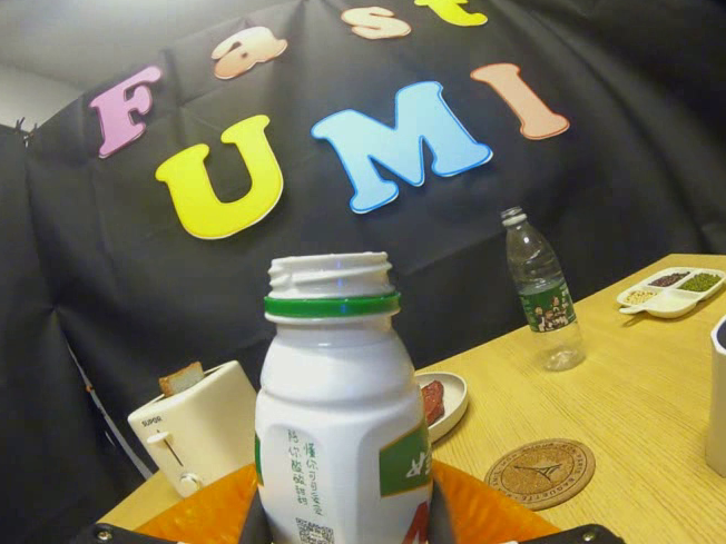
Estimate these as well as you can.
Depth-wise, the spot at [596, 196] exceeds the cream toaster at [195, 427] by 39.4 cm.
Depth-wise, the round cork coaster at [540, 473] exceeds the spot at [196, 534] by 12.9 cm.
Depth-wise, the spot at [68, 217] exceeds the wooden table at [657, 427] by 59.4 cm.
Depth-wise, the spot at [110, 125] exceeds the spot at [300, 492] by 75.5 cm.
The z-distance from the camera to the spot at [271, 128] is 83.5 cm.
